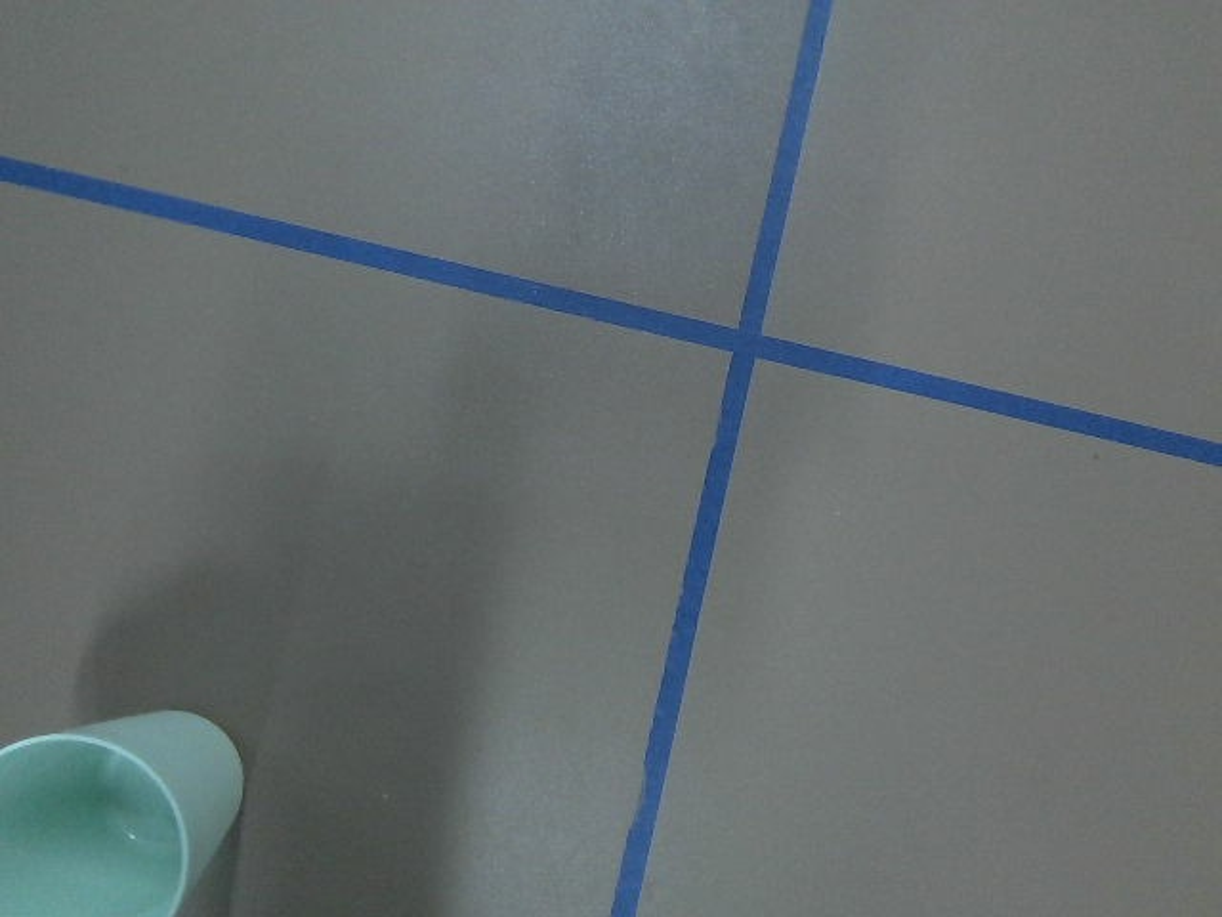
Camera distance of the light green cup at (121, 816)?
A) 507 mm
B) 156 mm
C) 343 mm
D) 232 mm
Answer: C
